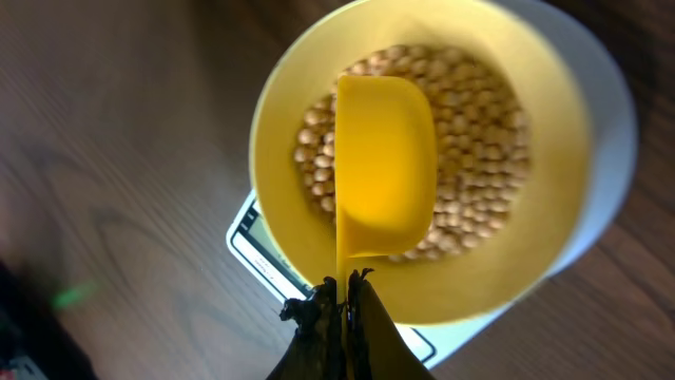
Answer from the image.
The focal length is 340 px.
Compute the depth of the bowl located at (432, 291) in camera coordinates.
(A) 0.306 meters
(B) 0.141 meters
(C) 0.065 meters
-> B
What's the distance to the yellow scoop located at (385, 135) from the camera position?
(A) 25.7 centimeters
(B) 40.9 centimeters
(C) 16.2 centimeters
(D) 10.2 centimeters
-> D
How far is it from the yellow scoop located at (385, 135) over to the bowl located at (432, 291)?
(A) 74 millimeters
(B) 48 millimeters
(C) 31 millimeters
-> A
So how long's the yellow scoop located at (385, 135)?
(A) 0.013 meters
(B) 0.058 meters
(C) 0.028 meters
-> B
